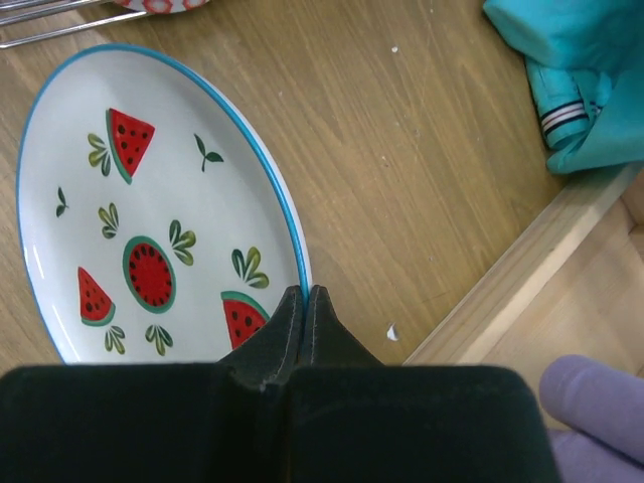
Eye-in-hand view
The z-distance from the camera to the spot at pixel column 580, row 200 is 14.4 inches.
The z-distance from the camera to the spot at pixel column 602, row 331 is 16.4 inches.
The z-distance from the camera to the spot at pixel column 442, row 183 is 13.9 inches.
The z-distance from the camera to the spot at pixel column 91, row 343 is 9.2 inches.
The z-distance from the camera to the spot at pixel column 32, row 196 is 8.8 inches.
The z-distance from the camera to the spot at pixel column 140, row 298 is 8.4 inches.
From where the picture was taken, the spot at pixel column 524, row 22 is about 13.7 inches away.
The distance from the spot at pixel column 32, row 196 to the spot at pixel column 580, row 200 is 17.0 inches.
